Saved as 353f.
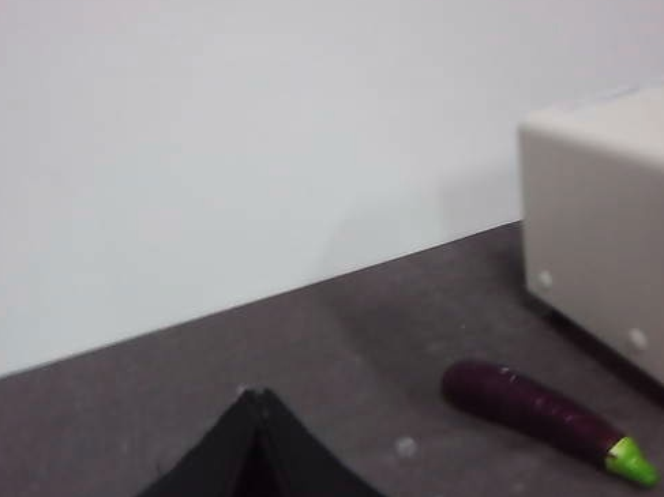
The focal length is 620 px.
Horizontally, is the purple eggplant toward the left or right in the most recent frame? Right
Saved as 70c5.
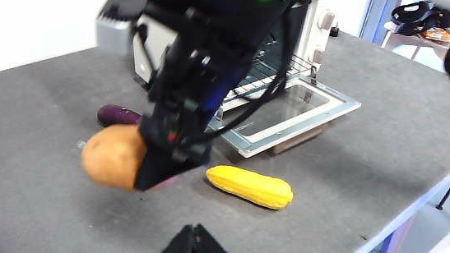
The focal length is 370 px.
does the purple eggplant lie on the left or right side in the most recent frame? Left
